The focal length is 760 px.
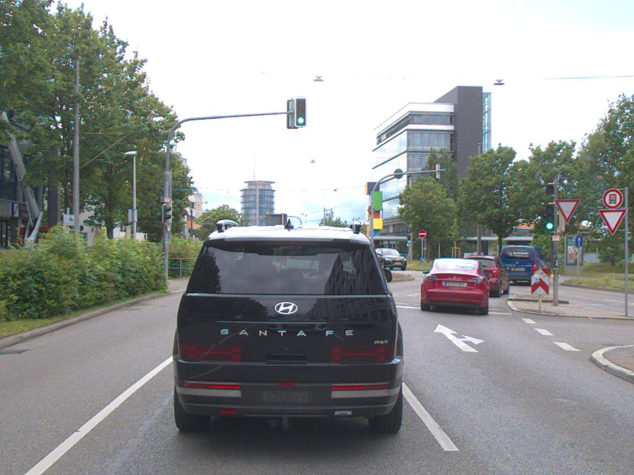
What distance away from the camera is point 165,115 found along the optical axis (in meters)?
55.1

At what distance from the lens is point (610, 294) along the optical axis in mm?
31354

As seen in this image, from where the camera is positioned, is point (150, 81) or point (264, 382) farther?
point (150, 81)

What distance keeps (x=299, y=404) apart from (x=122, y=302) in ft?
52.0

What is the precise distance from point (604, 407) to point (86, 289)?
1364cm

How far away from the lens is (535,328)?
17106mm

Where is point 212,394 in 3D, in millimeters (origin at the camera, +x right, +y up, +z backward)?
(-731, -1052, -5352)

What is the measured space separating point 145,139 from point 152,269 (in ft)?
89.2

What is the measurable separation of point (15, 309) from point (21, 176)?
26399 millimetres

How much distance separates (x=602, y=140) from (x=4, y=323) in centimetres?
5404

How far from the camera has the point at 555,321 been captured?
19539 millimetres

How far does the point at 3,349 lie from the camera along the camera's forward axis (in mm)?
12546

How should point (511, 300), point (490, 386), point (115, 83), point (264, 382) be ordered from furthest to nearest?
point (115, 83) → point (511, 300) → point (490, 386) → point (264, 382)

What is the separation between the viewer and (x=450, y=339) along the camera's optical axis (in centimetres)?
1357

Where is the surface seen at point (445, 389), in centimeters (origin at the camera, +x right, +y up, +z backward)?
(145, -163, -862)

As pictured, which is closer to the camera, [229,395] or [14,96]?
[229,395]

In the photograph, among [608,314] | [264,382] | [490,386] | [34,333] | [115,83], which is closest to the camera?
[264,382]

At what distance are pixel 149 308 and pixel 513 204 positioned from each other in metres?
44.7

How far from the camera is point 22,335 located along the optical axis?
13616mm

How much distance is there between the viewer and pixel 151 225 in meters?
74.5

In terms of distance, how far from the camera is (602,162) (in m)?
65.2

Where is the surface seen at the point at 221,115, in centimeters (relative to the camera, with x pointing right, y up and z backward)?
(-342, 414, -2728)

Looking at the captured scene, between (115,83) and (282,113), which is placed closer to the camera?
(282,113)
